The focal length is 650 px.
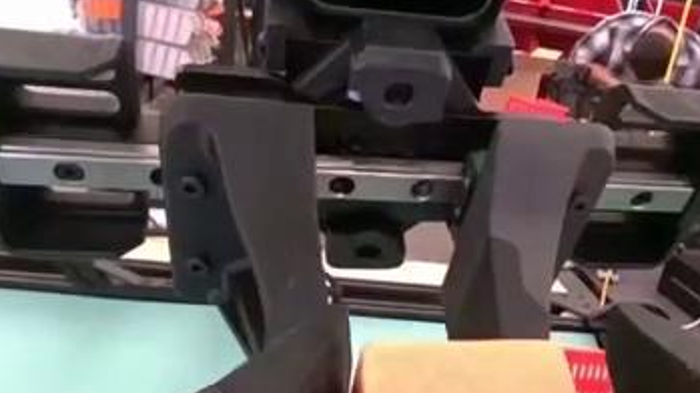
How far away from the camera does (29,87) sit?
0.150 metres

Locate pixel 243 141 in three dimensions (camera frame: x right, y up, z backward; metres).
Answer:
(-0.021, 0.011, -0.133)

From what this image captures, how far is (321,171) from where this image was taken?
15.8cm

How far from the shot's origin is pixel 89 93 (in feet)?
0.505

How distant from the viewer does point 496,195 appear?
13.1 centimetres

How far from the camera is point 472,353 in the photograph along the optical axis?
85mm

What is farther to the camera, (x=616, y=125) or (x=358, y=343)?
(x=358, y=343)

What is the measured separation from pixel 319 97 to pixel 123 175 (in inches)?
1.91

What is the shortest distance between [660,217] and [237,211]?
0.396 feet

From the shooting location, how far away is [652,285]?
3.236m

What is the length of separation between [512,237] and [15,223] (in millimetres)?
117

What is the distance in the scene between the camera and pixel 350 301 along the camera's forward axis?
0.640m

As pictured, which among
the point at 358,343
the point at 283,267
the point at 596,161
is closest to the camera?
the point at 283,267

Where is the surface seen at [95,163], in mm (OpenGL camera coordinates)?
(-57, 7, -153)

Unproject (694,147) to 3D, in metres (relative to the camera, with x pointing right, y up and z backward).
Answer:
(0.093, 0.013, -0.167)

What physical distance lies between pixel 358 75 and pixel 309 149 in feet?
0.082

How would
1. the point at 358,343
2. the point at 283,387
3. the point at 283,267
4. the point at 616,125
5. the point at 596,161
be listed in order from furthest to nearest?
1. the point at 358,343
2. the point at 616,125
3. the point at 596,161
4. the point at 283,267
5. the point at 283,387

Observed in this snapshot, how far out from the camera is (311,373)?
0.080 metres

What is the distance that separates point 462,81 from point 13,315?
0.525 meters

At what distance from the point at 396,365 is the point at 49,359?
498 millimetres

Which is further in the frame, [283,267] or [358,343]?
[358,343]

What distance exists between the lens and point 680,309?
2944mm

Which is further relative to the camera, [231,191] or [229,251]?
[229,251]
